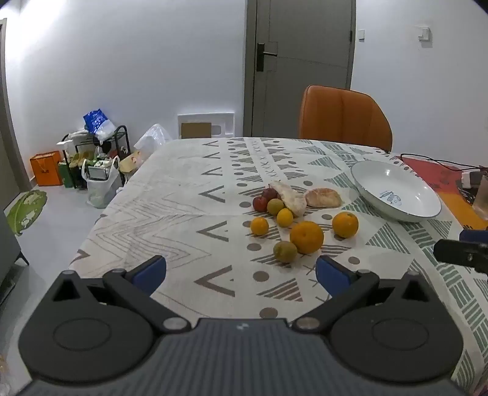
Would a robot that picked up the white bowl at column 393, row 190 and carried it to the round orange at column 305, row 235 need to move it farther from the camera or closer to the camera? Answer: closer
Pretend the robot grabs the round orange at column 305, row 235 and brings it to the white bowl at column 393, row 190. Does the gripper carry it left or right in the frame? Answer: right
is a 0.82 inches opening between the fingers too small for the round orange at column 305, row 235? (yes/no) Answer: yes
